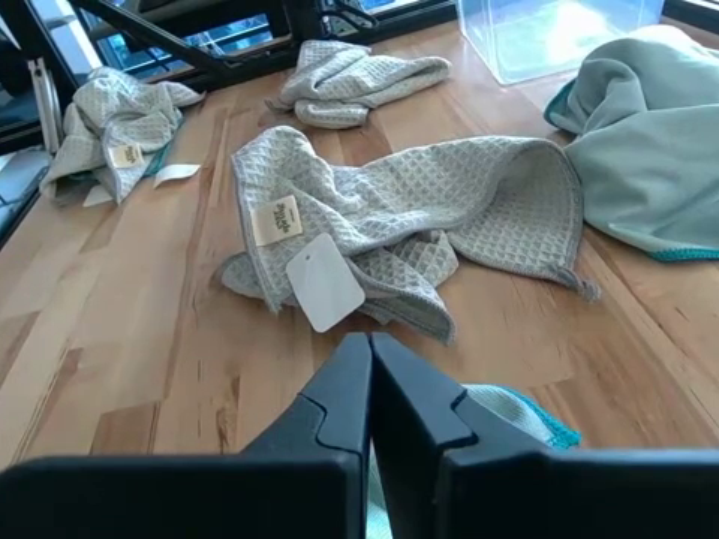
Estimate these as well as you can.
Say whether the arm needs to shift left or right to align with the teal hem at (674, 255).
right
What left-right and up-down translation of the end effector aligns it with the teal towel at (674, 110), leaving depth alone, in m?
right 0.184 meters and up 0.046 meters
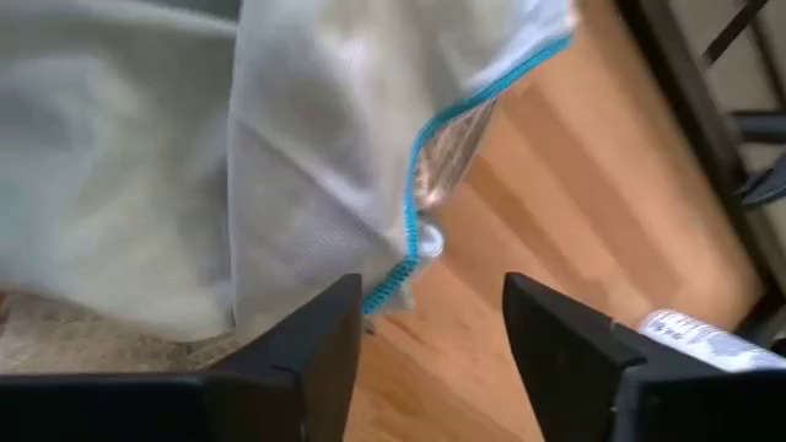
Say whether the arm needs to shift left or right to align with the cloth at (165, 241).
left
